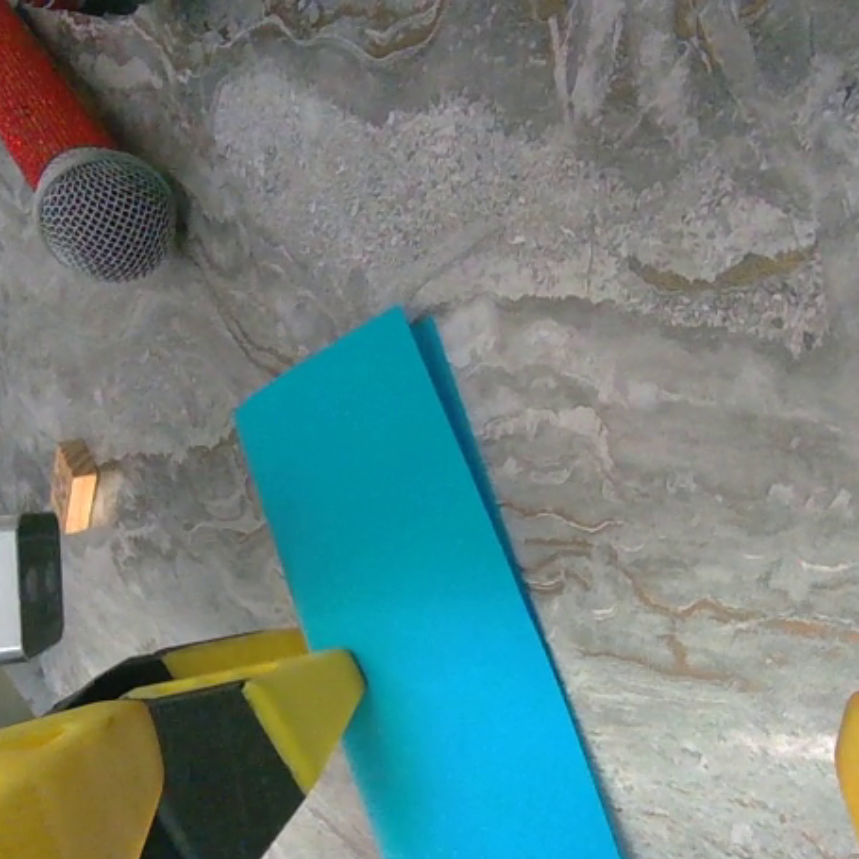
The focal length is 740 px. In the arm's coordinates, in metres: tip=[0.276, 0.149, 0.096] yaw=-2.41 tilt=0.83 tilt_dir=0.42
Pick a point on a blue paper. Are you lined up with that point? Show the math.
Blue paper: at (474, 778)
Where the gripper would land if lowered vertically: (788, 563)
Error right in the picture: about -0.085 m
Error up in the picture: about -0.087 m
Picture right, in the arm's axes = (cos(yaw), sin(yaw)) = (cos(-2.41), sin(-2.41)) = (-0.744, -0.668)
Picture up, in the arm's axes = (-sin(yaw), cos(yaw)) = (0.668, -0.744)
Move = error right * picture right + error up * picture up = -0.085 * (-0.744, -0.668) + (-0.087) * (0.668, -0.744) = (0.005, 0.122) m
New position = tip + move = (0.276, 0.149) + (0.005, 0.122) = (0.281, 0.271) m
Distance to move = sqrt(0.005^2 + 0.122^2) = 0.122 m
Lined up (within 0.02 m)? 0.122 >= 0.02, so no
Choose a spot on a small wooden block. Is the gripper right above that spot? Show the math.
Small wooden block: at (76, 472)
Where the gripper would land if lowered vertically: (788, 563)
Error right in the picture: about -0.421 m
Error up in the picture: about -0.045 m (measured in the arm's xy plane; from this camera angle, the point appears above the landing spot)
Picture right, in the arm's axes = (cos(yaw), sin(yaw)) = (cos(-2.41), sin(-2.41)) = (-0.744, -0.668)
Picture up, in the arm's axes = (-sin(yaw), cos(yaw)) = (0.668, -0.744)
Move = error right * picture right + error up * picture up = -0.421 * (-0.744, -0.668) + (-0.045) * (0.668, -0.744) = (0.283, 0.315) m
New position = tip + move = (0.276, 0.149) + (0.283, 0.315) = (0.559, 0.464) m
Distance to move = sqrt(0.283^2 + 0.315^2) = 0.423 m
Lined up (within 0.02 m)? 0.423 >= 0.02, so no
